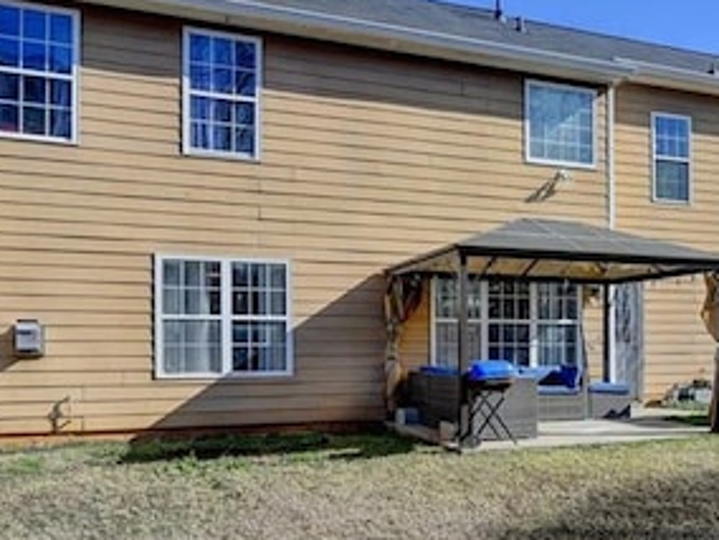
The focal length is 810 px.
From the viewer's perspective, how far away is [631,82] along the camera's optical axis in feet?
40.5

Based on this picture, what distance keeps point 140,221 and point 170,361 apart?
67.3 inches

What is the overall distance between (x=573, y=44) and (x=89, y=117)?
746 cm

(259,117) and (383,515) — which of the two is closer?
(383,515)

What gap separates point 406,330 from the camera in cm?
1118

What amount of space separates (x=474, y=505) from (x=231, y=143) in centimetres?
606

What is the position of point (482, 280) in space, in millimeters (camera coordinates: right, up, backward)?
(1797, -149, -11468)

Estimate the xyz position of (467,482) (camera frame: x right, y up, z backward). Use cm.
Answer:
(101, -197, -726)

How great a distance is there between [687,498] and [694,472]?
99 centimetres

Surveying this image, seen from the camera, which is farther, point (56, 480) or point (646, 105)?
point (646, 105)

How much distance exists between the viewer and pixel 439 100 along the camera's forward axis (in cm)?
1149

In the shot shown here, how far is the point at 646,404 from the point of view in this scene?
12123mm

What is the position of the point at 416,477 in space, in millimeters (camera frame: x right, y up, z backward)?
(564, -1992, -7608)

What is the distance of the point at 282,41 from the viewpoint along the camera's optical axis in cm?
1094

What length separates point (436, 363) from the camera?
37.0 feet

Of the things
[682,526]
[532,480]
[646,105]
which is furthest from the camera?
[646,105]

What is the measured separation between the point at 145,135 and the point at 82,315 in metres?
2.28

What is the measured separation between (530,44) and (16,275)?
7700mm

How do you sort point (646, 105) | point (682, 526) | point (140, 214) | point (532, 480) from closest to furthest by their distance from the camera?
1. point (682, 526)
2. point (532, 480)
3. point (140, 214)
4. point (646, 105)

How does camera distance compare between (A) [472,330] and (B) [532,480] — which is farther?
(A) [472,330]

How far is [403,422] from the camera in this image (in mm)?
10443

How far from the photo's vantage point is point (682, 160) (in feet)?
41.2

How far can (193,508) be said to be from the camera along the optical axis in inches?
272
